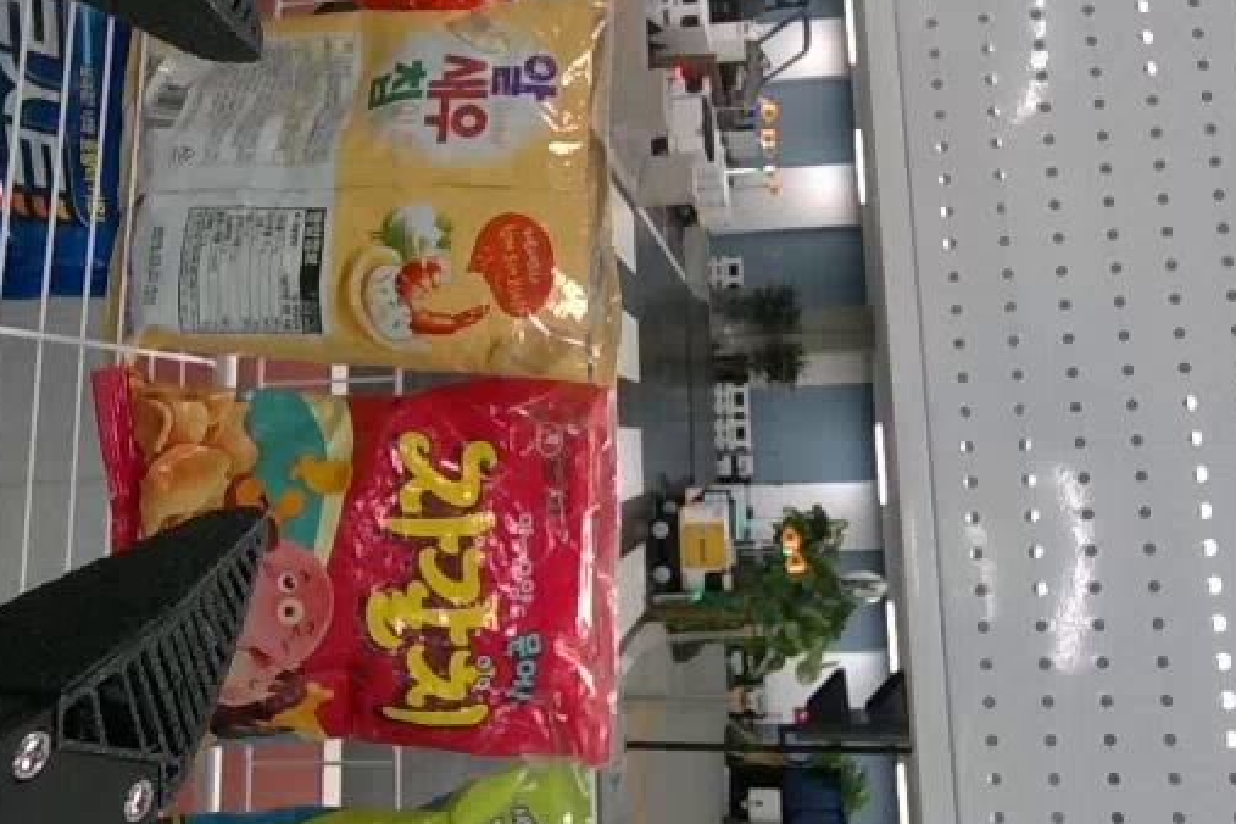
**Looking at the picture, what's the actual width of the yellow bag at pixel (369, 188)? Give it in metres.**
0.209 m.

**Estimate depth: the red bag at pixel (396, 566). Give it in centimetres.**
40.3 cm.

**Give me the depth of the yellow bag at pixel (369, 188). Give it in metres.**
0.421 m.

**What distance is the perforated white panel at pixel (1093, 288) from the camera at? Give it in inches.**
17.6 in.

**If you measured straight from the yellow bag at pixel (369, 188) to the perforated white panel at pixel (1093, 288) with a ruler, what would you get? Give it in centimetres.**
33.4 cm.

